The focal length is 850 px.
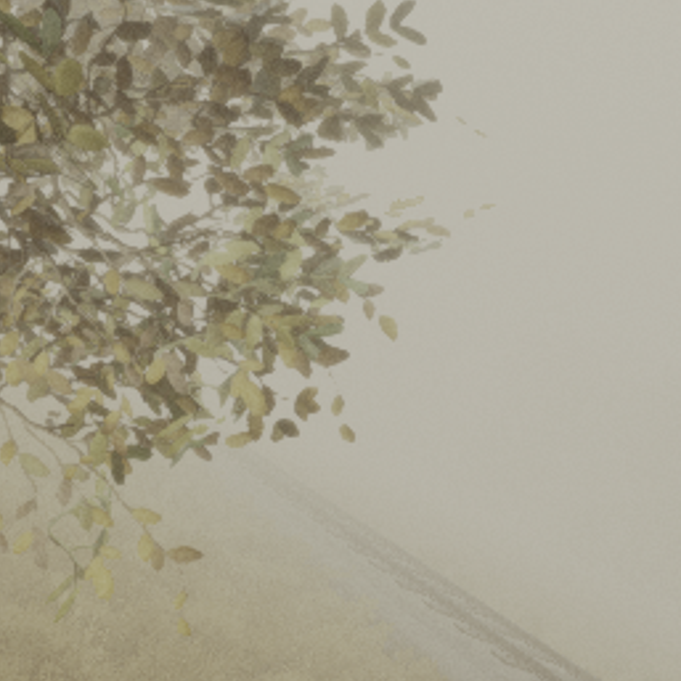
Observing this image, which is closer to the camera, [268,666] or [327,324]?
[327,324]

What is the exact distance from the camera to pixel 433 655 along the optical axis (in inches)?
509

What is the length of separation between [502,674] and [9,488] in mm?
7369

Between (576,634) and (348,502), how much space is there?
9.98 m

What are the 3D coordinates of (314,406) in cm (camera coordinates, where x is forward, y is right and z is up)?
(465, -9, -36)

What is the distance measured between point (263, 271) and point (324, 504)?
21863mm

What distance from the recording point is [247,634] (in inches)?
409

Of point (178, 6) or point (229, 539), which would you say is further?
point (229, 539)

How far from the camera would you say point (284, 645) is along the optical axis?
1051 centimetres

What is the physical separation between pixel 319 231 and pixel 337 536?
1657cm

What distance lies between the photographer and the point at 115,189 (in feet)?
14.0

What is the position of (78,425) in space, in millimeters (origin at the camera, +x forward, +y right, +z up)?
(5052, -1333, -463)

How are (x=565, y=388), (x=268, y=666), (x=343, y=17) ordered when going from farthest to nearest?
(x=565, y=388), (x=268, y=666), (x=343, y=17)

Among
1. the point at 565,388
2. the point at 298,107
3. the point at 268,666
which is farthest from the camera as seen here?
the point at 565,388

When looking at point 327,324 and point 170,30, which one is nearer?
point 327,324

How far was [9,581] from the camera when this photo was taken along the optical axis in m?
9.47

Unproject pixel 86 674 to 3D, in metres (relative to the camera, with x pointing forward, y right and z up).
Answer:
(8.06, -2.06, -2.89)
